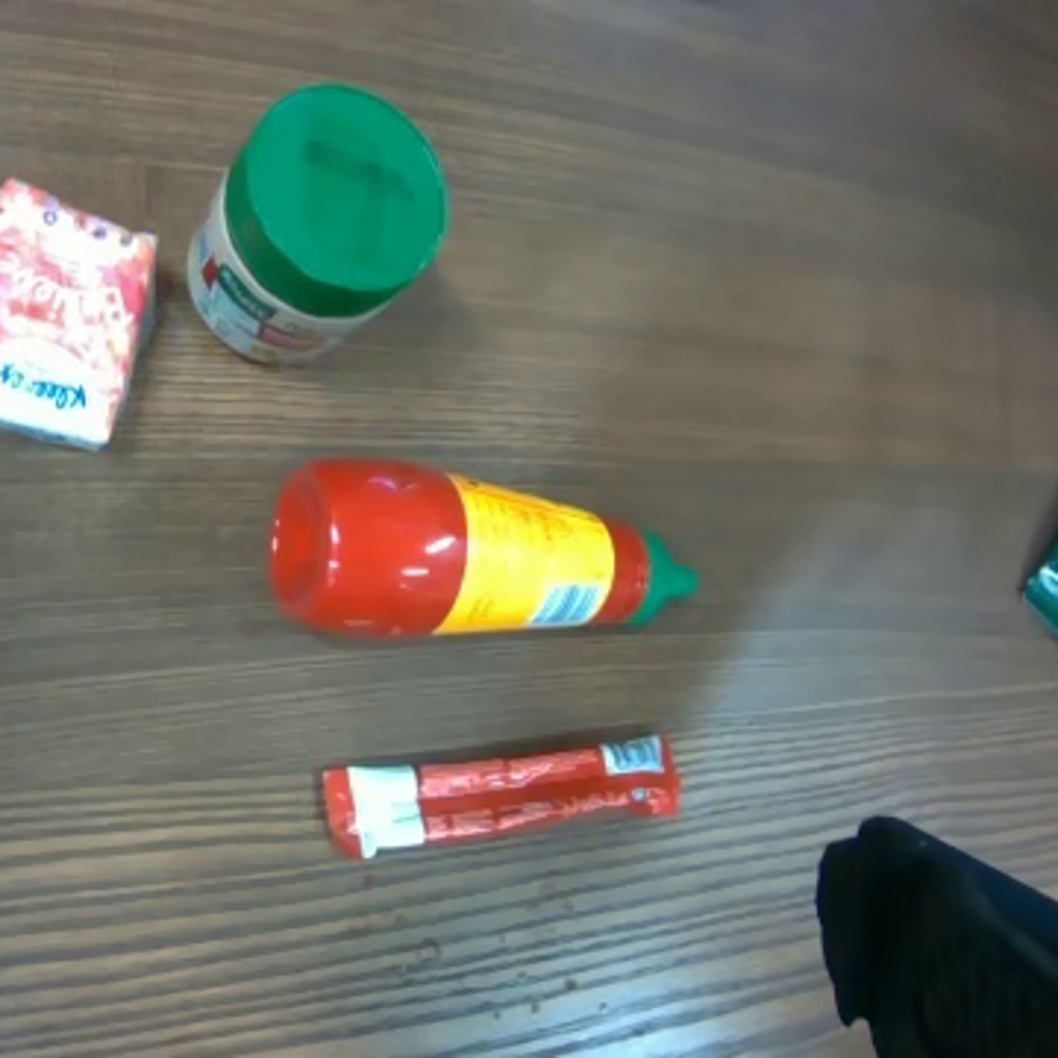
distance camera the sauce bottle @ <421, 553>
Roughly 30.8 centimetres from the viewpoint.
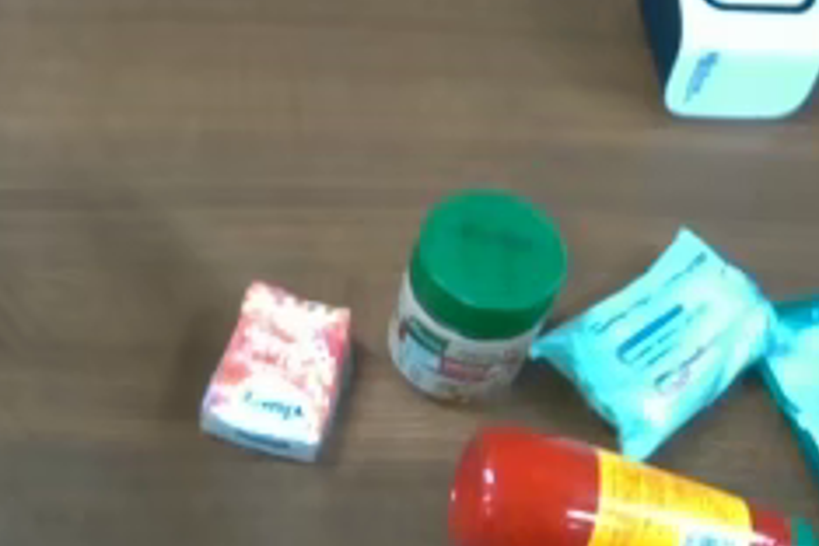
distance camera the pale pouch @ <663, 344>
Roughly 54.2 centimetres from the viewpoint.
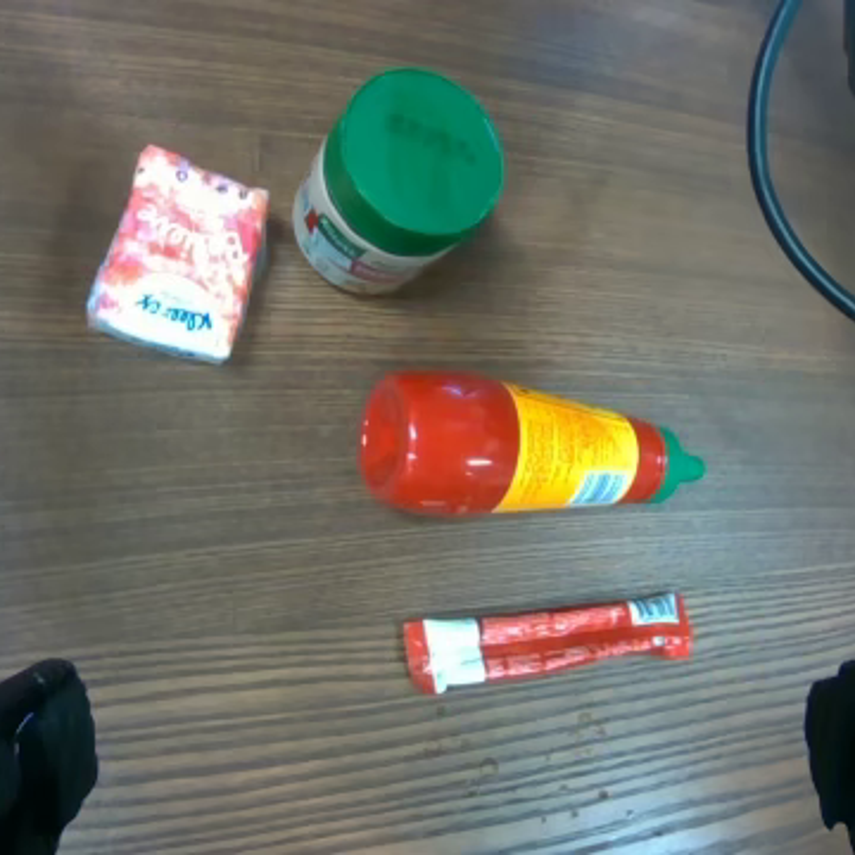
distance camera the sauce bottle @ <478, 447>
Roughly 30.7 centimetres from the viewpoint.
